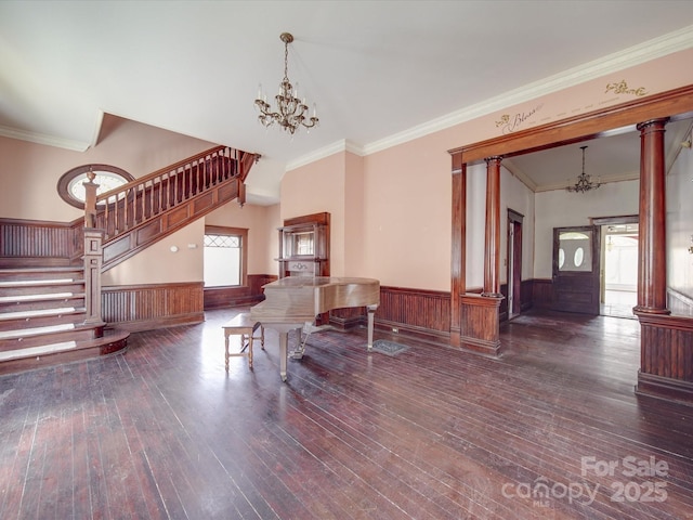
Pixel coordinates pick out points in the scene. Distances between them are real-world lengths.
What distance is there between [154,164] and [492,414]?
7.31m

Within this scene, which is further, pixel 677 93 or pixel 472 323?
pixel 472 323

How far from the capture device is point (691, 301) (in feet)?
11.3

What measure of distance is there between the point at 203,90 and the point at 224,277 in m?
5.44

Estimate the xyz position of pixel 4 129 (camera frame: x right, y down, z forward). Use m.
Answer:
(-5.67, -2.16, 4.66)

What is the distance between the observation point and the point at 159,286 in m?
5.23

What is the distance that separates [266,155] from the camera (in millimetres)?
5809

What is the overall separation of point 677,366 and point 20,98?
829cm

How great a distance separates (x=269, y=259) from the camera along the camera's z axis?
864cm

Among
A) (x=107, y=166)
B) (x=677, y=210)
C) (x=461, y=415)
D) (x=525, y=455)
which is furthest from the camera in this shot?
(x=107, y=166)

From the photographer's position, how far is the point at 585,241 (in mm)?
6938

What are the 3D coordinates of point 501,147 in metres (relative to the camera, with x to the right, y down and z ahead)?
(2.04, -1.47, 3.68)

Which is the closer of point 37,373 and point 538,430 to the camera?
point 538,430

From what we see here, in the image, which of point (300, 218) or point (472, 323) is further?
point (300, 218)

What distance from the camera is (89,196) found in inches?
155

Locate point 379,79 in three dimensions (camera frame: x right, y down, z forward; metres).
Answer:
(0.39, -2.12, 3.31)

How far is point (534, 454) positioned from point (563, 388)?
1344mm

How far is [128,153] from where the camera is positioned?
5734mm

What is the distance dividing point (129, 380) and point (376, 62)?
14.1ft

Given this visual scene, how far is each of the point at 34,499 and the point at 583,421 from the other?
367cm

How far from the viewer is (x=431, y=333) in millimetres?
4387

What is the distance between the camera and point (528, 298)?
23.8 ft

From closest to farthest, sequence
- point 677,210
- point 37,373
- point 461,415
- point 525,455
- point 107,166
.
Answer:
point 525,455 → point 461,415 → point 37,373 → point 677,210 → point 107,166
